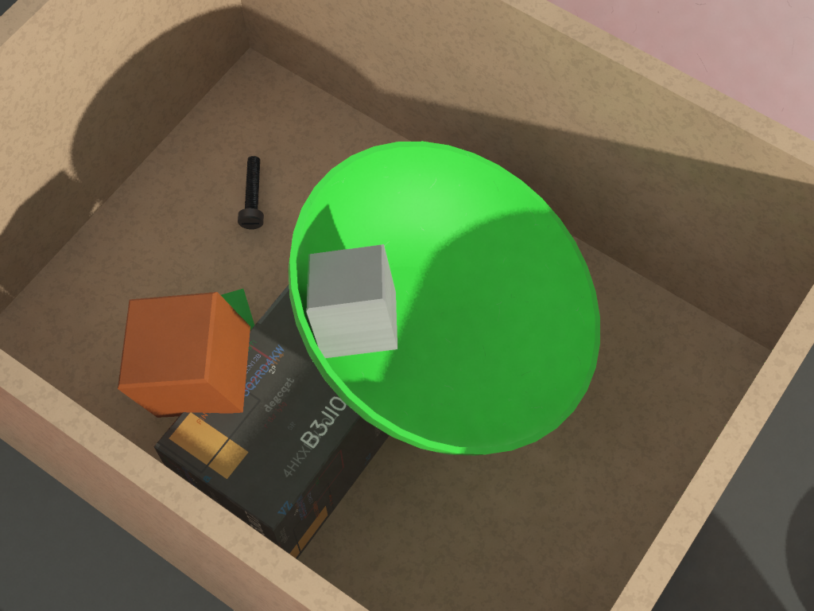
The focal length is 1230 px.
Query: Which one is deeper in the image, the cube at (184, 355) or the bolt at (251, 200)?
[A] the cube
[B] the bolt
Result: [B] the bolt
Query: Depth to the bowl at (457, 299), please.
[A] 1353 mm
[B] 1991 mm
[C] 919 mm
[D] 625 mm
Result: [D] 625 mm
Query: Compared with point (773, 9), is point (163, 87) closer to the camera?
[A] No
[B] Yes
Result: [B] Yes
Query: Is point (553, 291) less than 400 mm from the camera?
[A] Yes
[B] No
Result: [B] No
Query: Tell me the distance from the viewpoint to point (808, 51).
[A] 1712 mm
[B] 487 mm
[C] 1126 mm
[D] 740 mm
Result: [C] 1126 mm
